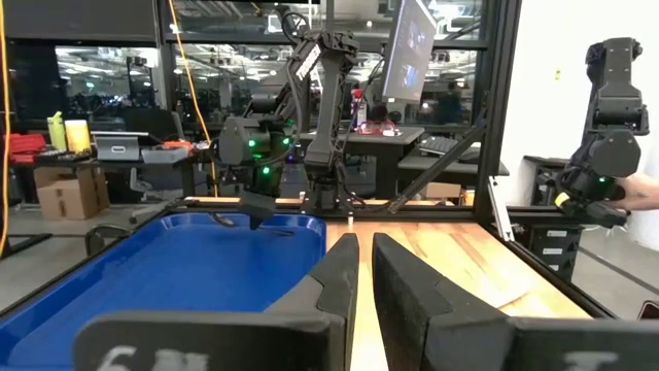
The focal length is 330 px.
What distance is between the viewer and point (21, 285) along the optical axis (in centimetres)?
223.7

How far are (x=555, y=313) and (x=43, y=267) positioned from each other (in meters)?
3.249

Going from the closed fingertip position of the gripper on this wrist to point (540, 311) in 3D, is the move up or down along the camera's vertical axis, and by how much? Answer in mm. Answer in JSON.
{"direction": "down", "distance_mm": 150}

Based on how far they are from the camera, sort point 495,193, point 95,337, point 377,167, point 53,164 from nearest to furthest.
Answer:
point 95,337, point 495,193, point 377,167, point 53,164

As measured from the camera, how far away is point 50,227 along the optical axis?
3.303 metres

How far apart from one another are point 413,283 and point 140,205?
430.7 centimetres

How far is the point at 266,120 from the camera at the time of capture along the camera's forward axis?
0.565m

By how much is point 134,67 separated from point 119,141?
6.237 feet

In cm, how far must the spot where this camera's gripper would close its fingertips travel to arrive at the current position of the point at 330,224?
65.8

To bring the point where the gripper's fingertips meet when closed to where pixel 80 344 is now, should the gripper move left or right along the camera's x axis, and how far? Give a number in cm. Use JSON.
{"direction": "left", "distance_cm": 3.7}

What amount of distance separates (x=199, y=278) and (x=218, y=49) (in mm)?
3588

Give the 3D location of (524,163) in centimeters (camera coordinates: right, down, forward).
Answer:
(192.7, -25.8, 332.2)

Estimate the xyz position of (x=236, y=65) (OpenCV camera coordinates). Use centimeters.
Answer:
(-104.5, -134.1, 360.4)

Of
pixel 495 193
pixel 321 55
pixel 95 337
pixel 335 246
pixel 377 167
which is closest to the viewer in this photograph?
pixel 95 337

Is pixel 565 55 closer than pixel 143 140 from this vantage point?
No

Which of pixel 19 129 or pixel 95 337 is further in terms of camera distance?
pixel 19 129

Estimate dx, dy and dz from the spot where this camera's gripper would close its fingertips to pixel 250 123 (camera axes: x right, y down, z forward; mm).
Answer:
(-146, -128, 444)

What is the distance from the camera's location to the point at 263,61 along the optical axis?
142.27 inches

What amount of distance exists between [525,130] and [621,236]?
132.3cm

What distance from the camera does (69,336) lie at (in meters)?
0.387

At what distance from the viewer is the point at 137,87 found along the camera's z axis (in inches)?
139.79

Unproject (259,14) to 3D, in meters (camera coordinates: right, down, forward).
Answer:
(-0.756, -1.812, 3.448)

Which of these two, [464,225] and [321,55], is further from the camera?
[464,225]

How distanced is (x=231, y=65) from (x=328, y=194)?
3308 millimetres

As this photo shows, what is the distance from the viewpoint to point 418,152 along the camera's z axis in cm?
135.7

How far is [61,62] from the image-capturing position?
3436 mm

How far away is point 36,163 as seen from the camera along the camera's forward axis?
2032 millimetres
